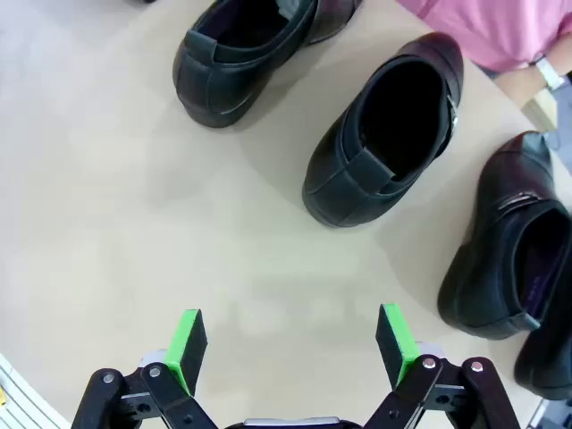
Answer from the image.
Query: How much larger is the depth of point x=472, y=187 than that of point x=331, y=341 in cm? A rough figure will do.
Result: 5 cm
Query: Checking: how far is point x=150, y=232 from point x=331, y=341 in cm? A rough figure will do.
Result: 18 cm
Query: Checking: how far is point x=76, y=378 from point x=472, y=187 in cm? A rough figure will do.
Result: 43 cm
Query: From the viewpoint of this shot, is point x=216, y=133 under 20 cm away?
Result: no
